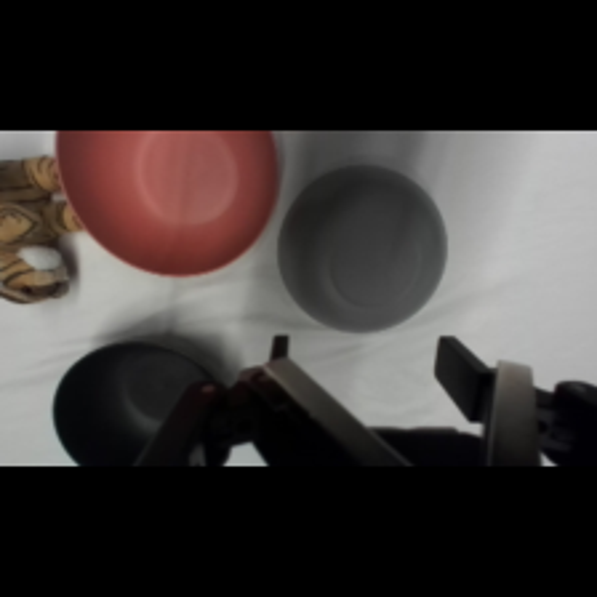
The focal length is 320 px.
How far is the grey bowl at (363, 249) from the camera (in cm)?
28.8
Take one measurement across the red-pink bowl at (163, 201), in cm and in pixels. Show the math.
Real size ≈ 16.3 cm
Opposite edges: (73, 203), (273, 203)
Size in pixels = 273 - 73 = 200 px
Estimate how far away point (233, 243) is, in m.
0.30
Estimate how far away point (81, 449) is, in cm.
34.0
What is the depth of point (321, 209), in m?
0.28
